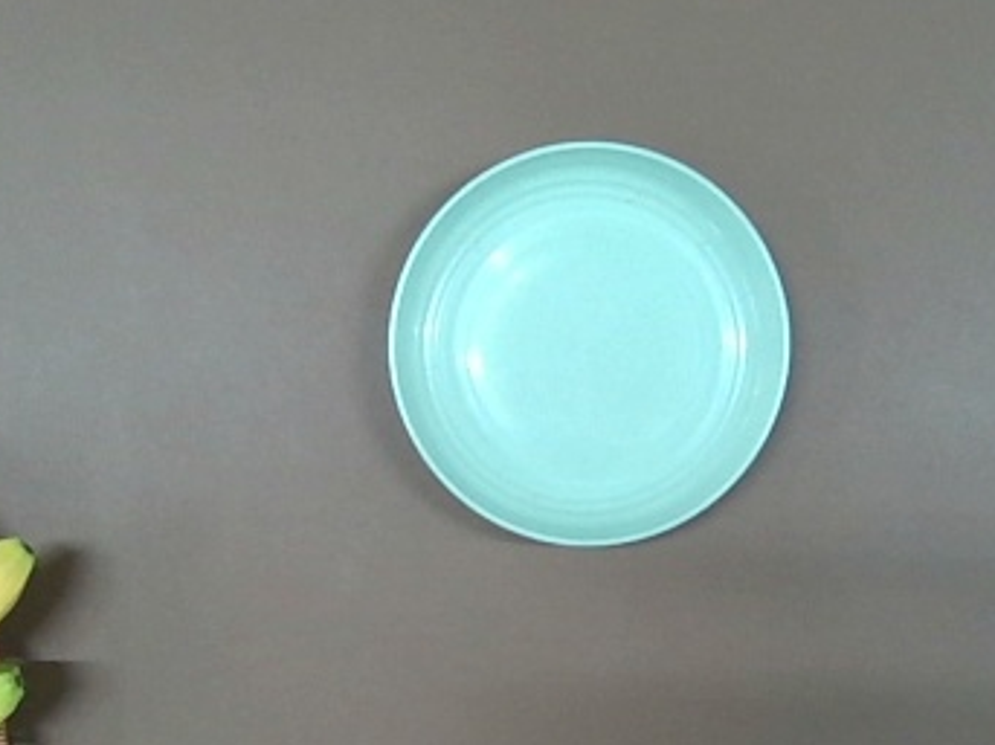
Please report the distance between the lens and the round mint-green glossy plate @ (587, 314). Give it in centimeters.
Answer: 57.4 centimeters.
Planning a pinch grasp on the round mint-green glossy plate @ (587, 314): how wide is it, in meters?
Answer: 0.198 meters.
